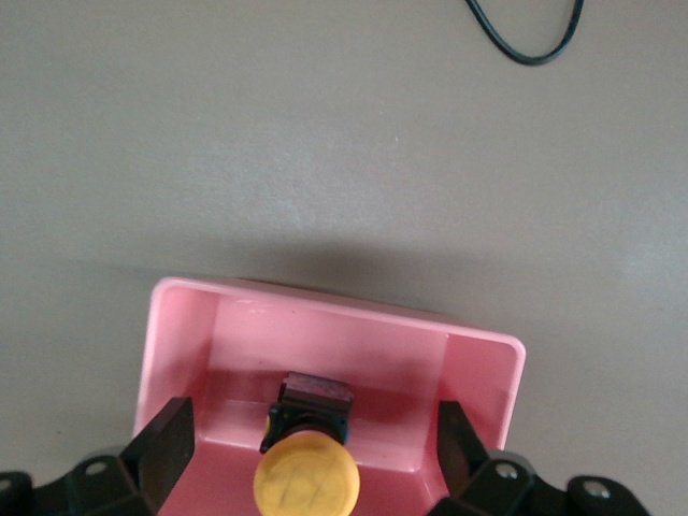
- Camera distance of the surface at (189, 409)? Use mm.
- About 148mm
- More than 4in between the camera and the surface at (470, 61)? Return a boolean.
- True
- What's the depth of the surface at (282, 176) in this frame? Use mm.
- About 220mm
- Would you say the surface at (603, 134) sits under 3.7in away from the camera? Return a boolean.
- False
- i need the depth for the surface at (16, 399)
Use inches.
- About 9in
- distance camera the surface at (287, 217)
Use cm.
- About 22cm
